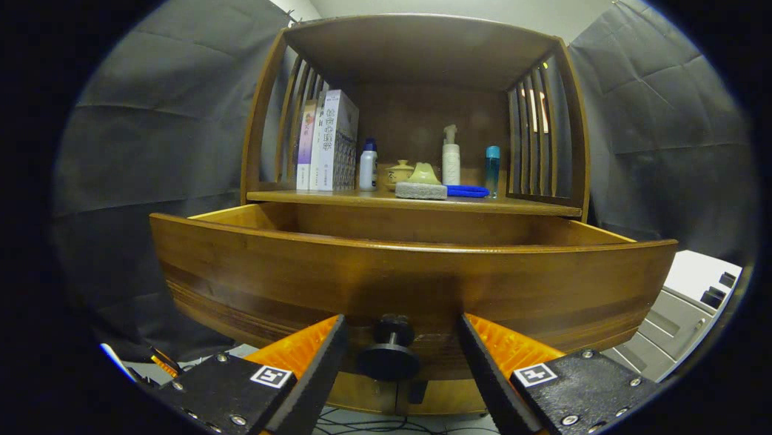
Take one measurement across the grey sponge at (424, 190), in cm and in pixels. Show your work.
Real size ≈ 7.1 cm
Edges: (395, 189), (446, 192)
Size in pixels = √((446 - 395)² + (192 - 189)²) = 51 px
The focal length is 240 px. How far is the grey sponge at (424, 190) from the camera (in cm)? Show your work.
Distance from the camera = focal length · real size / size in pixels = 240 · 7.1 / 51 = 33.4 cm
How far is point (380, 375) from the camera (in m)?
0.111
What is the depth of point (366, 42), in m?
0.380
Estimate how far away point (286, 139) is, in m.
0.435
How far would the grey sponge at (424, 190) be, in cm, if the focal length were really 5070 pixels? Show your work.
Distance from the camera = focal length · real size / size in pixels = 5070 · 7.1 / 51 = 705.8 cm
